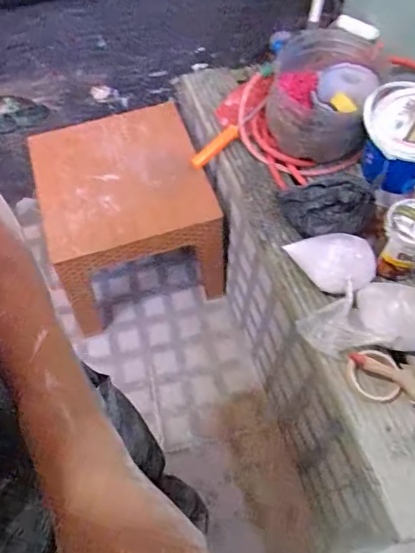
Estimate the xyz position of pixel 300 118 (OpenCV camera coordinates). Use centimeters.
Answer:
(19.9, -34.0, 99.3)

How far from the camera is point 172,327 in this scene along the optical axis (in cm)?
152.5

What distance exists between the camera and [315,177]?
3.691 feet

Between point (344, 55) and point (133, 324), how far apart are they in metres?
0.995

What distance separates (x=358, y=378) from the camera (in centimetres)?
88.6

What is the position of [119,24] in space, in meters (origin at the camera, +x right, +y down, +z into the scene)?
(-0.218, -0.627, 1.101)

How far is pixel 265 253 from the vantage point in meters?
1.034

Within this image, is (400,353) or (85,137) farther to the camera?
(85,137)

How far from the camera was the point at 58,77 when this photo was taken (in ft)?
3.897

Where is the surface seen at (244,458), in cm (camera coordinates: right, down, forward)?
(9.7, 49.4, 131.2)

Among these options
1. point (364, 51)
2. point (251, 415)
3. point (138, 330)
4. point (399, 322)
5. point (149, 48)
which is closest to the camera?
point (399, 322)

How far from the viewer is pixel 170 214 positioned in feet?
3.742

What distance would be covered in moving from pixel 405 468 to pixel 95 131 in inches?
43.71

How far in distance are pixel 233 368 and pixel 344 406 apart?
0.557m

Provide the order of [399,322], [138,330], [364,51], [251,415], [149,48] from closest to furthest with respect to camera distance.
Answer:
[399,322] → [364,51] → [149,48] → [251,415] → [138,330]

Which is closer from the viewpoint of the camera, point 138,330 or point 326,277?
point 326,277

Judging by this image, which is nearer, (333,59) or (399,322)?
(399,322)

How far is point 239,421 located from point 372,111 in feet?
2.902

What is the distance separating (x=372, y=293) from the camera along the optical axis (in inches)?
35.31

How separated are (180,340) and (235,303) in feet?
0.704

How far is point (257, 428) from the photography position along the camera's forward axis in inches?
52.32

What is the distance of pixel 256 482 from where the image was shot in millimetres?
1277

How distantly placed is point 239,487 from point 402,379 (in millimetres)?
620
